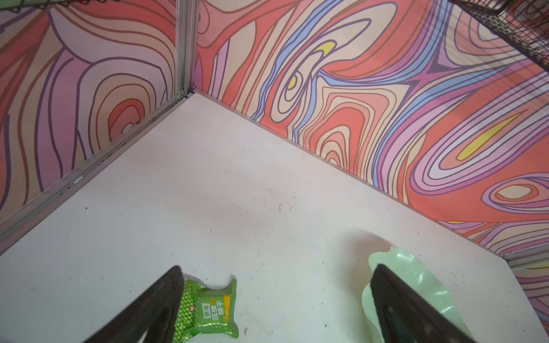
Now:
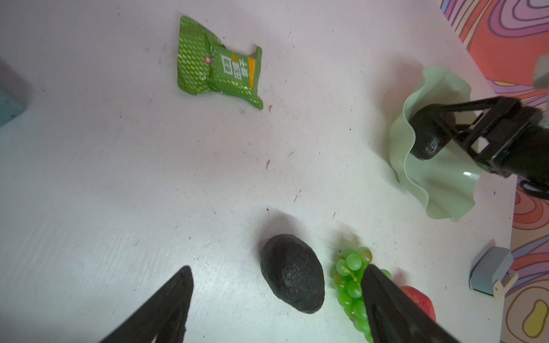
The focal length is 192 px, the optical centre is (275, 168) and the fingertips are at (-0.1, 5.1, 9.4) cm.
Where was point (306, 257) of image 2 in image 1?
out of view
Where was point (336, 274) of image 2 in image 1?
out of view
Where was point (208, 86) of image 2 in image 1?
[190, 333]
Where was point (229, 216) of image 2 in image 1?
out of view
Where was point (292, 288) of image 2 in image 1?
out of view
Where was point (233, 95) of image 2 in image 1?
[211, 332]
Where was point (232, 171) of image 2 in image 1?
out of view
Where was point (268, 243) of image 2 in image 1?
out of view
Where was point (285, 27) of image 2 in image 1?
[254, 250]
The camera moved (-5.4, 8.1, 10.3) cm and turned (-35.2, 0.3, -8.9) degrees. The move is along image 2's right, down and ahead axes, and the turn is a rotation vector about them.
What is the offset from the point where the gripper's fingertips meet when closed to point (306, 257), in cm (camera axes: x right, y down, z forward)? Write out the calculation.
Match in image 1: out of view, so can't triangulate
Depth ~ 19.2 cm
Right of the camera ~ 3.1 cm
Down from the camera ~ 8.3 cm
Offset = (right, down, depth) - fingertips = (3.1, 8.3, 19.2) - (-0.1, 5.1, 9.4) = (3.2, 3.2, 9.8) cm
Between the fingers? no
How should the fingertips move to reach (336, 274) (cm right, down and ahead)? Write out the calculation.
Match in image 1: out of view, so can't triangulate
Depth ~ 25.8 cm
Right of the camera ~ 8.1 cm
Down from the camera ~ 13.4 cm
Offset = (right, down, depth) - fingertips = (8.1, 13.4, 25.8) - (-0.1, 5.1, 9.4) = (8.2, 8.3, 16.4) cm
Between the fingers? no
